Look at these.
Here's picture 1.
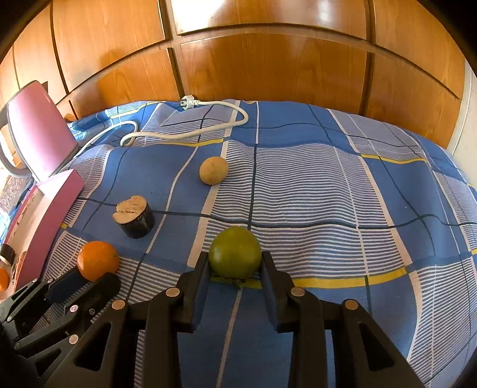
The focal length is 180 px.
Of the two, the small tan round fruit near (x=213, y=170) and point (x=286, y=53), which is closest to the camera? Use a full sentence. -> In the depth comparison of the small tan round fruit near (x=213, y=170) and point (x=286, y=53), the closer one is the small tan round fruit near (x=213, y=170).
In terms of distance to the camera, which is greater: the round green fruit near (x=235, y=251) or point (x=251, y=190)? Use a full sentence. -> Of the round green fruit near (x=235, y=251) and point (x=251, y=190), the more distant from the viewpoint is point (x=251, y=190).
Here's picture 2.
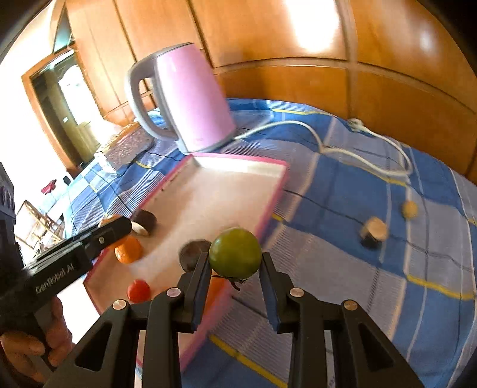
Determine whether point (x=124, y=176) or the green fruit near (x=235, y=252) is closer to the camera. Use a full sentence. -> Of point (x=124, y=176) and the green fruit near (x=235, y=252), the camera is closer to the green fruit near (x=235, y=252).
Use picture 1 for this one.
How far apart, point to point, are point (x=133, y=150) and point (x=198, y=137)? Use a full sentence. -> Point (x=198, y=137) lies at a distance from point (x=133, y=150) of about 3.5 inches.
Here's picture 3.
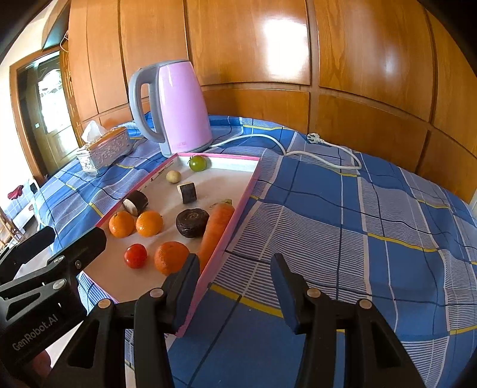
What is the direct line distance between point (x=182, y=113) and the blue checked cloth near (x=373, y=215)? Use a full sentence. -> Measured point to point, point (x=182, y=113) and the blue checked cloth near (x=373, y=215) are 16.9 inches apart.
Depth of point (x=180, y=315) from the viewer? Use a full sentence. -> In camera coordinates, point (x=180, y=315) has a depth of 2.6 inches.
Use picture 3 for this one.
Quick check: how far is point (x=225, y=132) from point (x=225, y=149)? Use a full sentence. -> Measured in 3D, the distance from point (x=225, y=132) to point (x=225, y=149) is 5.8 inches.
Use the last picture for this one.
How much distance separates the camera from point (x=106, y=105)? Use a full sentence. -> The distance between the lens and point (x=106, y=105) is 27.6 inches.
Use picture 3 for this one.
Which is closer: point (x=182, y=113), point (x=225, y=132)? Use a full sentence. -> From the camera's viewpoint, the closer of point (x=182, y=113) and point (x=225, y=132) is point (x=182, y=113).
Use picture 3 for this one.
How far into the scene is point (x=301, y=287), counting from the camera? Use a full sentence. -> The distance between the lens and point (x=301, y=287) is 3.2 inches.
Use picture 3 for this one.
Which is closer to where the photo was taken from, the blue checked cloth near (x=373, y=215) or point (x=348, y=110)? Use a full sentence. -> Of point (x=348, y=110) and the blue checked cloth near (x=373, y=215), the one nearer the lens is the blue checked cloth near (x=373, y=215).
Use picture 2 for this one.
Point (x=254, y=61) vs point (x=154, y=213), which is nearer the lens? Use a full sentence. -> When point (x=254, y=61) and point (x=154, y=213) are compared by distance to the camera, the closer is point (x=154, y=213).
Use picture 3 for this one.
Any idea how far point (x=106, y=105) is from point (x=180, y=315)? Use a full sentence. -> As the crow flies, point (x=106, y=105) to point (x=180, y=315) is 43.9 inches.
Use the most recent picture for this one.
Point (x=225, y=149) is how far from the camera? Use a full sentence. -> The distance between the lens and point (x=225, y=149) is 16.3 inches.
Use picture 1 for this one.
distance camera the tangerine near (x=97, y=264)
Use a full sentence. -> In camera coordinates, the tangerine near (x=97, y=264) has a depth of 4.2 inches.
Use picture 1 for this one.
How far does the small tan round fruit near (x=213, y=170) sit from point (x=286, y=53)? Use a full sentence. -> A string stretched from point (x=286, y=53) to the small tan round fruit near (x=213, y=170) would measure 10.9 inches.
